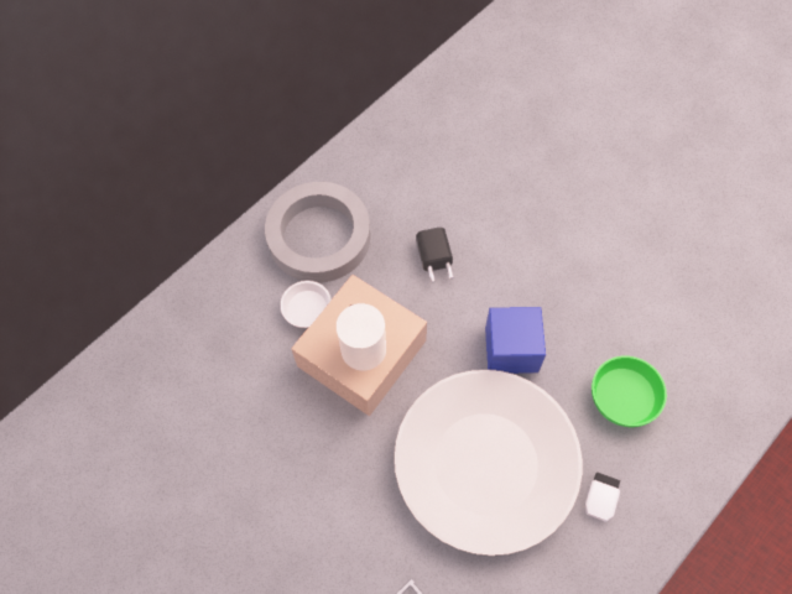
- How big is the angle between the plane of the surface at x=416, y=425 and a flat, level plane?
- 33 degrees
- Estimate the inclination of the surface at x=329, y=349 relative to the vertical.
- 90 degrees
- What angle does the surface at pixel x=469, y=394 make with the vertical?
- 57 degrees
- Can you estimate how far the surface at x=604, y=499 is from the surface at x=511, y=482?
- 83 mm
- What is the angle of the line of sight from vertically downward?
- 26 degrees
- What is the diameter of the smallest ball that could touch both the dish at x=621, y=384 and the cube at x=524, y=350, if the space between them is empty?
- 49 mm
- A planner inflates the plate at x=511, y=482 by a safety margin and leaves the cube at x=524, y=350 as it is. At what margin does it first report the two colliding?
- 5 mm
